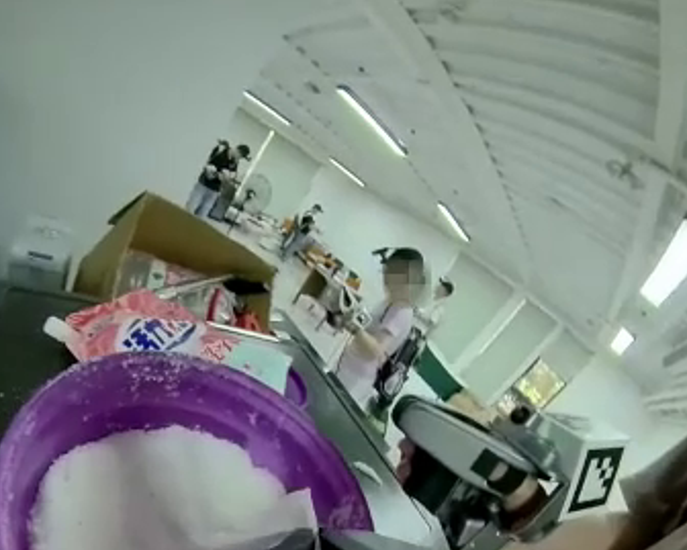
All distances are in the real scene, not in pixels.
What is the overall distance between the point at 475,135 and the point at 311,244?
11.022 feet

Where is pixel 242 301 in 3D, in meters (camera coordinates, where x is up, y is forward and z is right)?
(-0.085, 1.077, -0.361)

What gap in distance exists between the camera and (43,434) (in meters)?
0.081

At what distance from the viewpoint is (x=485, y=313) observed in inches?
196.13

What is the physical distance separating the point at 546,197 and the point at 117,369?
349.6 cm

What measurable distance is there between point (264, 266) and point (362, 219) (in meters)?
4.849

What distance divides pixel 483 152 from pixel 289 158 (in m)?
3.528

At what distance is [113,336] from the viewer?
29.1 cm

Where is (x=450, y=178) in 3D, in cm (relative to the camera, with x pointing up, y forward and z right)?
(124.5, 399.3, 133.8)

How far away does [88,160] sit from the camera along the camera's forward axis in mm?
921

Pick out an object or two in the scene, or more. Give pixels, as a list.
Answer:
- scoop (301, 512)

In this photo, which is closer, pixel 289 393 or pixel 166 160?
pixel 289 393

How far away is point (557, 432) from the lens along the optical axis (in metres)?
0.195

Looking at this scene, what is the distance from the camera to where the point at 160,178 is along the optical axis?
116.3cm

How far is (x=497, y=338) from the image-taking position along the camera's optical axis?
15.702 ft

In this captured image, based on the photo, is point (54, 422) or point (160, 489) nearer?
point (54, 422)

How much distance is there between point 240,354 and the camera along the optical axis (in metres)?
0.358

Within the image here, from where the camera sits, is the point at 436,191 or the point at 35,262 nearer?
the point at 35,262
